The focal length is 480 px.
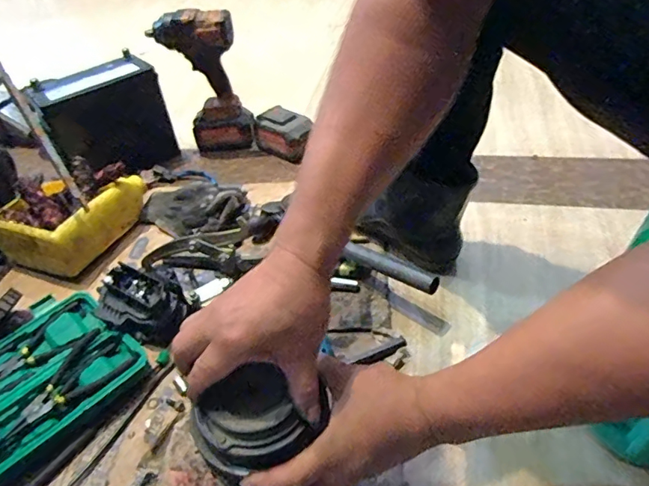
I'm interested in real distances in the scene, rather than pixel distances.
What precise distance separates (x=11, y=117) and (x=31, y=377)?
86.5cm

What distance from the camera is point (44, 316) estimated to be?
67.0 cm

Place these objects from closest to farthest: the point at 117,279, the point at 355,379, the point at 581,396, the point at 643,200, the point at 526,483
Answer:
the point at 581,396 → the point at 355,379 → the point at 526,483 → the point at 117,279 → the point at 643,200

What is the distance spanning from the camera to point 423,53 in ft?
1.118

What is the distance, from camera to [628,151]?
893 millimetres

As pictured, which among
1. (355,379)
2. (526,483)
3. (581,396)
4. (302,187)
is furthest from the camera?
(526,483)

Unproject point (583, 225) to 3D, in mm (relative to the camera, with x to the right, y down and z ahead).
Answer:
(395, -27, 774)

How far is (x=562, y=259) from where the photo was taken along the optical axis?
719mm

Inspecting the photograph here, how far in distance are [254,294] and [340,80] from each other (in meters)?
0.173

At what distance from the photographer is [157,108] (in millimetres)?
1010

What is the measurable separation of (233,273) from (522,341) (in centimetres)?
47.3

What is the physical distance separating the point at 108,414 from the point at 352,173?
1.435ft

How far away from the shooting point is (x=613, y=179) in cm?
86.4

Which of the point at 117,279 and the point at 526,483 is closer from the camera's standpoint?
the point at 526,483

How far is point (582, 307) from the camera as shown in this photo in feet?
1.010

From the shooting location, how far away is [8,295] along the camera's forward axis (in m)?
0.660

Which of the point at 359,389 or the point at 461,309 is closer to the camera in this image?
the point at 359,389

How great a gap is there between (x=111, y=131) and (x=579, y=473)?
951 millimetres

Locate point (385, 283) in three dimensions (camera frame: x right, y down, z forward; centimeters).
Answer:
(8.6, 5.9, 70.5)

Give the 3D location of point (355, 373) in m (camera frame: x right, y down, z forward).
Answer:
(0.025, 0.107, 0.398)

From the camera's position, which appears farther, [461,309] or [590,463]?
[461,309]

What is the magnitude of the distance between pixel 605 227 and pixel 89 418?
2.522 feet

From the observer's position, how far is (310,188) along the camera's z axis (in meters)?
0.354
